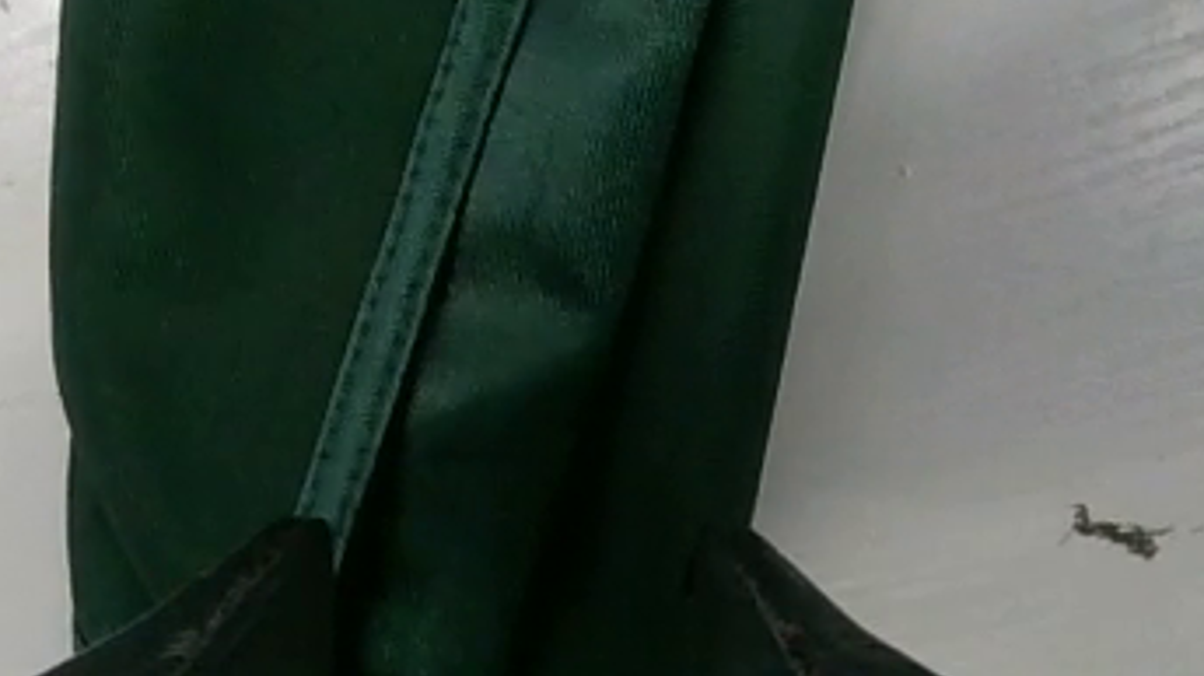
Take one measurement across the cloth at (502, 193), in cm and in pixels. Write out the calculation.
Actual size ≈ 8.9 cm
Edges: (57, 161), (808, 215)
Size in the image = √((808 - 57)² + (215 - 161)²) = 753 px
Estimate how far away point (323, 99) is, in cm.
15.4
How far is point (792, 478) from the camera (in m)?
0.183
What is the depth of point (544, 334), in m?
0.156
